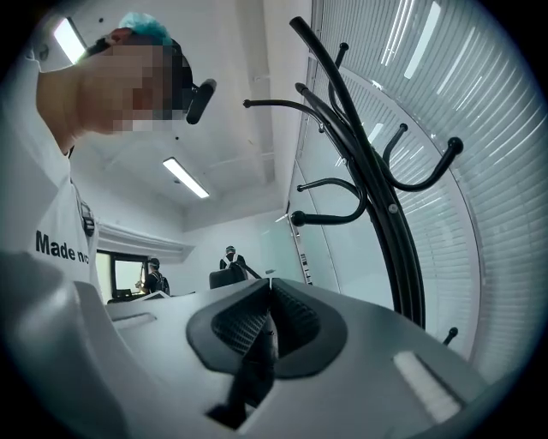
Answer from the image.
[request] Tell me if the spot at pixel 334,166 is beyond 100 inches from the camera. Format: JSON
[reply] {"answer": false}
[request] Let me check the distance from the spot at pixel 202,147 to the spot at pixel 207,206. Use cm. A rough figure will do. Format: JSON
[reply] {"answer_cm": 214}
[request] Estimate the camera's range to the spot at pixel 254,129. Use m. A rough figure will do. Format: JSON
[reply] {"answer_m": 2.40}
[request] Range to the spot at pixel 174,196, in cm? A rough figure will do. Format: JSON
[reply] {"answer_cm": 345}
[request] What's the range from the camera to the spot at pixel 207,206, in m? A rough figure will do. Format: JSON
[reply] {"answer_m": 4.11}
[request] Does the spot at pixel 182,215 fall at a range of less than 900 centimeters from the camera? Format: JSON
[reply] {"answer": true}
